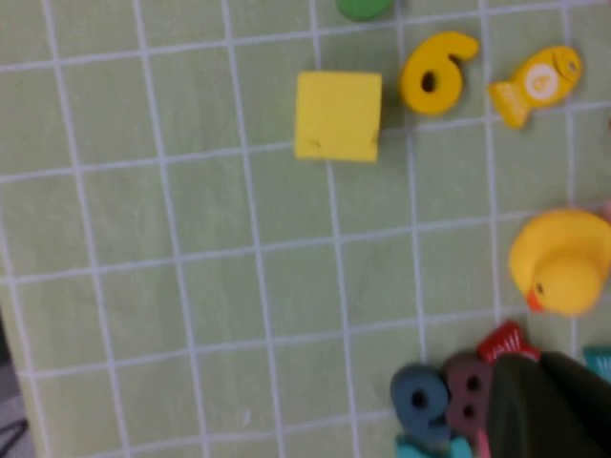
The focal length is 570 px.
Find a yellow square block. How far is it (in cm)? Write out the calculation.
Position in the image: (337, 114)
Edge pixels: (335, 159), (340, 71)
Apparent size = sqrt((340 - 335)^2 + (159 - 71)^2) = 88 px
Actual size ≈ 3.8 cm
Distance from the camera = focal length * actual size / apparent size = 570 * 3.8 / 88 = 24.6 cm
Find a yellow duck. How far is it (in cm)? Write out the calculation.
Position in the image: (563, 262)
Edge pixels: (559, 210), (559, 313)
Apparent size = 313 - 210 = 103 px
Actual size ≈ 5.1 cm
Distance from the camera = focal length * actual size / apparent size = 570 * 5.1 / 103 = 28.2 cm
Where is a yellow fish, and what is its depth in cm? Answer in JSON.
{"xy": [537, 84], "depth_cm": 27.3}
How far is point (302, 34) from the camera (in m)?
0.268
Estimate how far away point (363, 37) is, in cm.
27.2
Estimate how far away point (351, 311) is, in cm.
30.0
